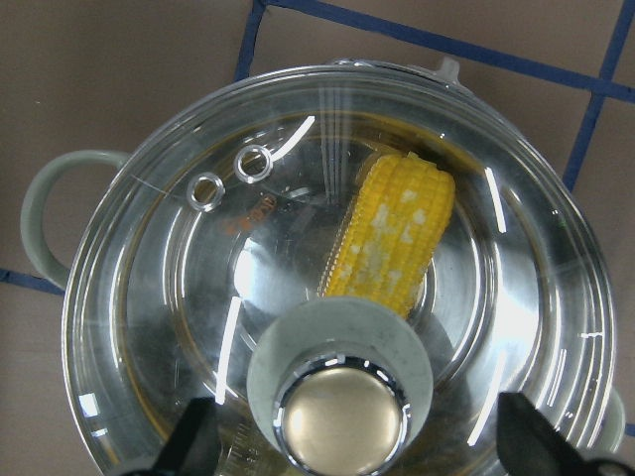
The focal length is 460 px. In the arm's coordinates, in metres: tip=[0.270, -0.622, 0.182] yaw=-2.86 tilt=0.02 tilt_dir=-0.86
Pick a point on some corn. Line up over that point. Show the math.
Corn: pixel (402, 208)
Going straight down, the gripper lands at: (353, 404)
Offset right in the image ≈ 0.030 m
Offset up in the image ≈ 0.064 m
Image right, in the arm's axes = (cos(yaw), sin(yaw)) = (cos(-2.86), sin(-2.86)) = (-0.961, -0.278)
Image up, in the arm's axes = (-sin(yaw), cos(yaw)) = (0.278, -0.961)
Move = offset right × image right + offset up × image up = 0.030 × (-0.961, -0.278) + 0.064 × (0.278, -0.961) = (-0.011, -0.070) m
Target = tip + move = (0.270, -0.622) + (-0.011, -0.070) = (0.259, -0.692) m
Distance to move = √((-0.011)² + (-0.070)²) = 0.071 m
Already lined up (within 0.02 m)? 0.071 ≥ 0.02, so no
